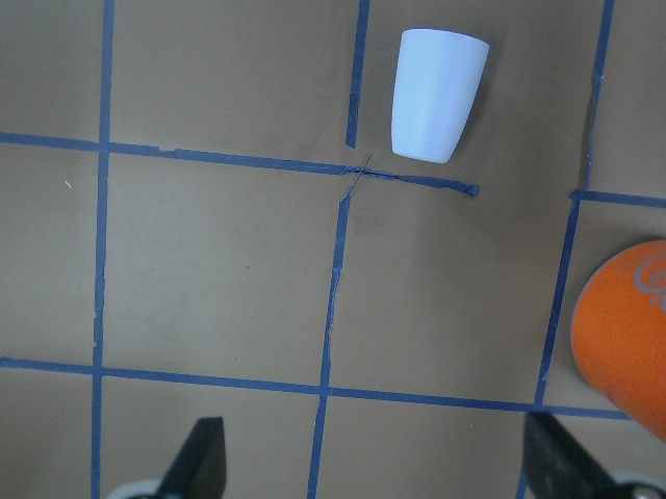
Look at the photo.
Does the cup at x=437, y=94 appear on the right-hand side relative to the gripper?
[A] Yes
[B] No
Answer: A
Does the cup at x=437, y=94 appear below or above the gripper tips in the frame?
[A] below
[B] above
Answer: B
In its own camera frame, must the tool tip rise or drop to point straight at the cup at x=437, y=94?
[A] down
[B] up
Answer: B
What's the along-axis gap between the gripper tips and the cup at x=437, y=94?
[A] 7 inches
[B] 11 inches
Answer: B
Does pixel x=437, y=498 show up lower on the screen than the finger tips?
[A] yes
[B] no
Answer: A
